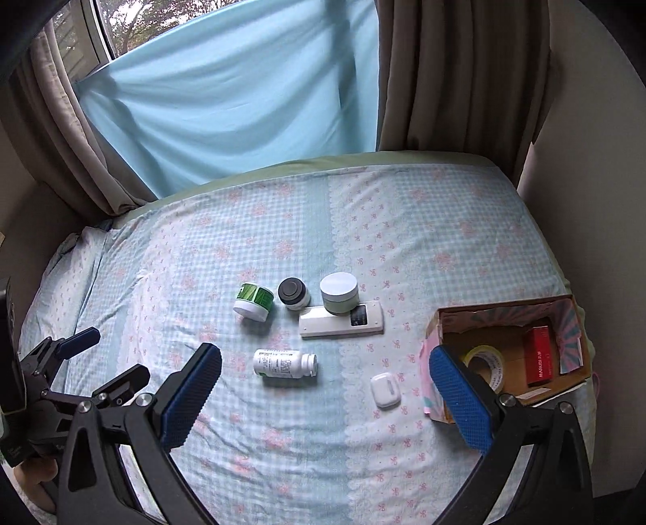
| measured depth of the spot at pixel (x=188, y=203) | 70.5 centimeters |
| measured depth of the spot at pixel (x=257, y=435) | 36.2 centimeters |
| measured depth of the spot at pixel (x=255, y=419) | 38.1 centimeters |
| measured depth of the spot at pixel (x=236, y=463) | 33.3 centimeters |
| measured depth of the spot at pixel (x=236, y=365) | 44.0 centimeters |
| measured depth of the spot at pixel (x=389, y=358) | 41.1 centimeters |
